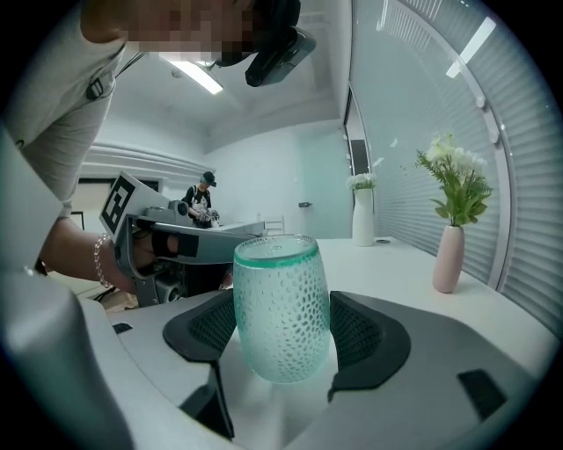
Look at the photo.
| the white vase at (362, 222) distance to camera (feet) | 1.6 |
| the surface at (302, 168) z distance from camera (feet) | 7.3 |
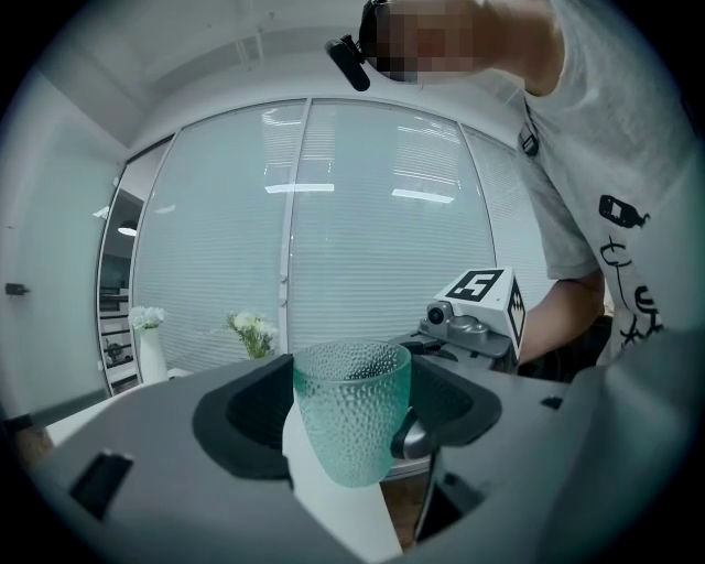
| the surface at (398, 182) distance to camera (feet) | 2.5 |
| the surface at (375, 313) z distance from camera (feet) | 2.3 |
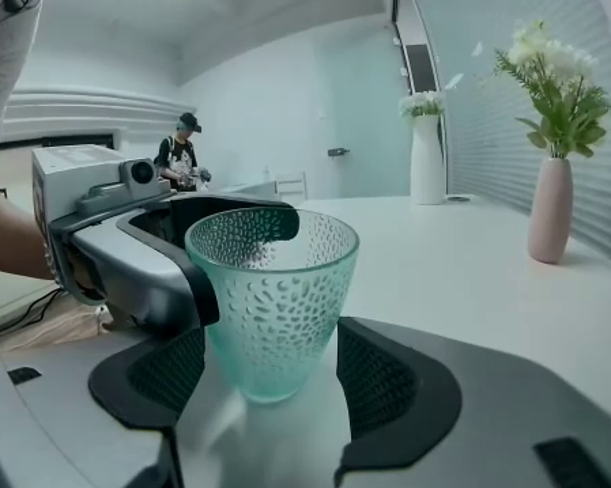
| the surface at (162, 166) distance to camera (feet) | 5.6 |
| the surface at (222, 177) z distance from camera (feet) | 8.7 |
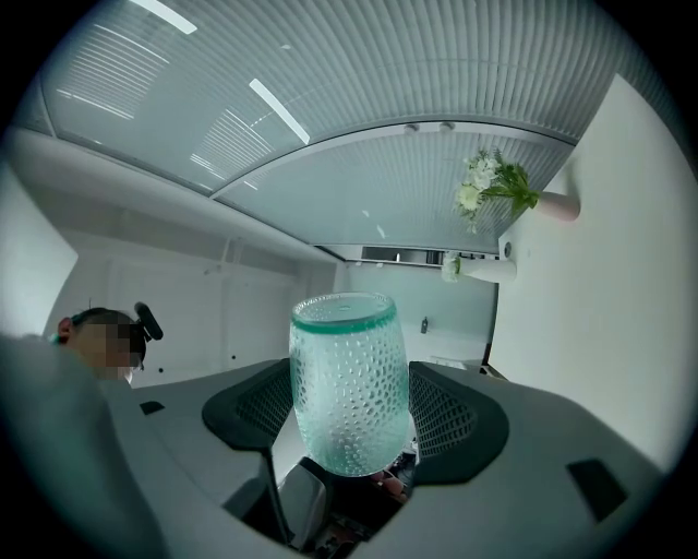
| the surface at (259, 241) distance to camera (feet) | 6.5 |
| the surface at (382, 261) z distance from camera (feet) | 8.2 |
